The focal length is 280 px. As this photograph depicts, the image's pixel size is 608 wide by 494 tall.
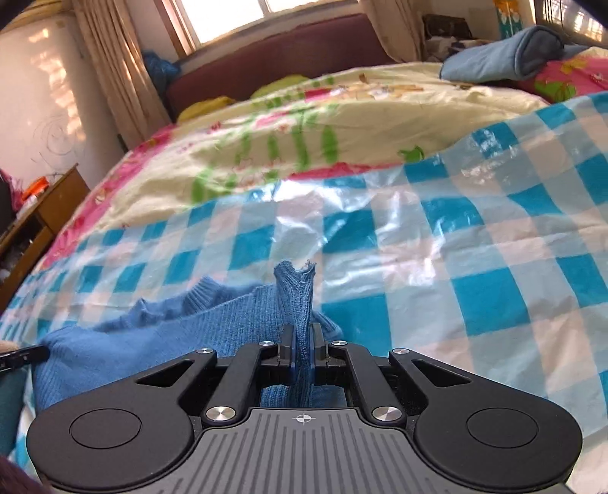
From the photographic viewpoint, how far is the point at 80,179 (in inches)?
45.44

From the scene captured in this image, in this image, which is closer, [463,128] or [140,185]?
[463,128]

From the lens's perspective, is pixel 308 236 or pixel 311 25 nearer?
pixel 308 236

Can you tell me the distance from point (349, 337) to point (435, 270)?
9.4 centimetres

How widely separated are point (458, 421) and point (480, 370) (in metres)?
0.14

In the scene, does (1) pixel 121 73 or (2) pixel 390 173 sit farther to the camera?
(1) pixel 121 73

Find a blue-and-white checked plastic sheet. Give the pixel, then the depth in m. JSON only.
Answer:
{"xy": [474, 266], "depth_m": 0.211}

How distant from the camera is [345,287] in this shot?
0.25 meters

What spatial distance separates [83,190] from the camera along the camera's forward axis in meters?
1.17

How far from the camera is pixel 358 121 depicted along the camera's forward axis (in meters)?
0.40

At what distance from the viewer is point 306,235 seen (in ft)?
1.01

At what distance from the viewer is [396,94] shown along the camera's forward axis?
0.55 m

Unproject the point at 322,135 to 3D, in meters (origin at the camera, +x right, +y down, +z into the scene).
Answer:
(0.030, -0.207, 0.433)

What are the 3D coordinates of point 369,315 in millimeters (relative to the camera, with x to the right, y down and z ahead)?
(51, 43, 220)

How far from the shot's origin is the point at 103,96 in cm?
167.3

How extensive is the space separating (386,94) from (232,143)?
1.236 ft

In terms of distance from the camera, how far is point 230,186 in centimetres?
46.4

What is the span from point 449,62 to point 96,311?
101.8 cm
